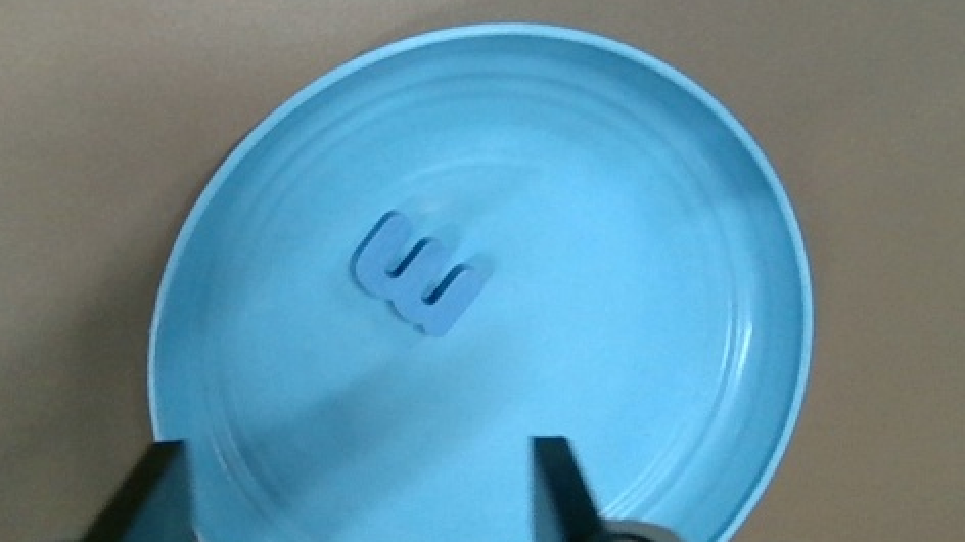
am I lined up on the blue plate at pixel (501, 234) to within 0.024 m
no
What's the approach distance from the fingertips to the blue plate? In meters, please. Just the number.
0.082
